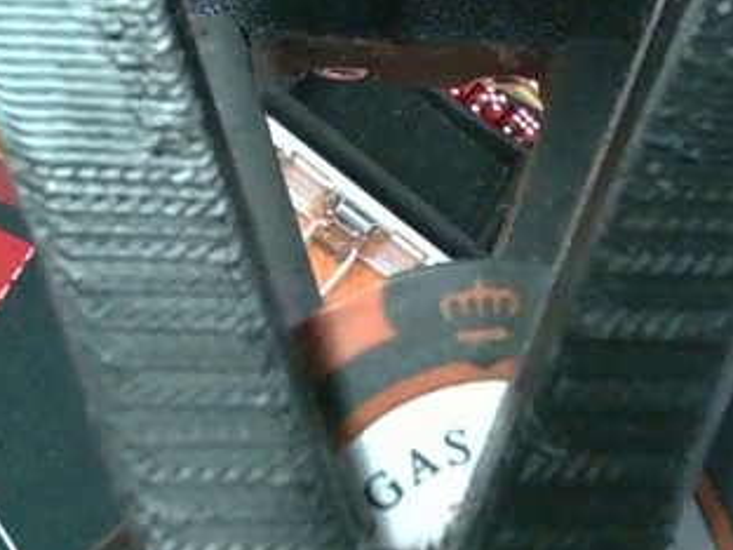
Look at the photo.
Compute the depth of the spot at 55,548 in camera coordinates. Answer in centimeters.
28.0
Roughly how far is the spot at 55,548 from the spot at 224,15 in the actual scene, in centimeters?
22.5
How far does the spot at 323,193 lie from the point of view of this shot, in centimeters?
34.2
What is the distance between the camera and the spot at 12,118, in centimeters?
5.0
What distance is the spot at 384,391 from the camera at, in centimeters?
5.4
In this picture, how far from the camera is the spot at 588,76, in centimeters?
8.9
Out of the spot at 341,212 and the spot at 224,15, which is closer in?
spot at 224,15
